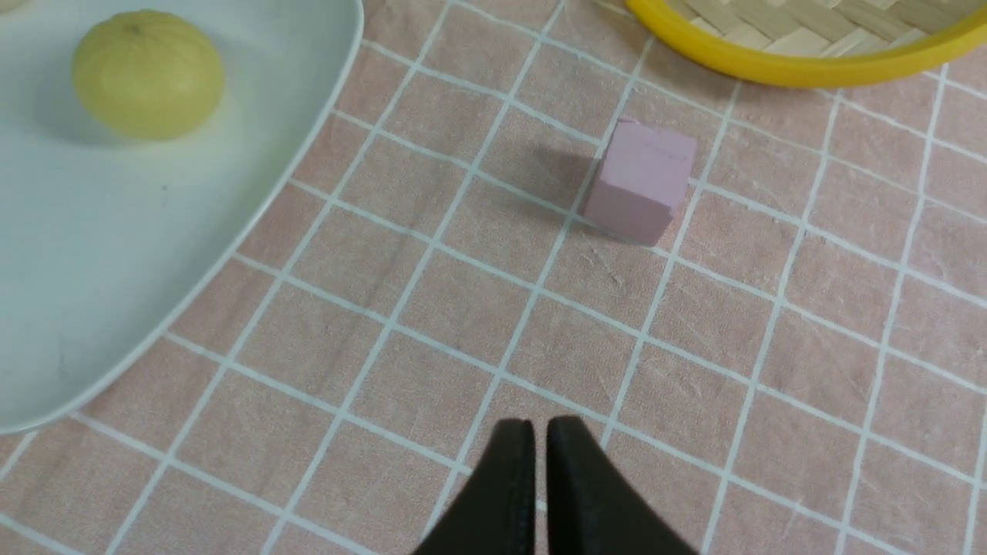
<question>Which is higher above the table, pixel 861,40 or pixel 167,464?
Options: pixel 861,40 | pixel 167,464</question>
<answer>pixel 861,40</answer>
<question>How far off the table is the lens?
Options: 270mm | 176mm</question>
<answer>270mm</answer>
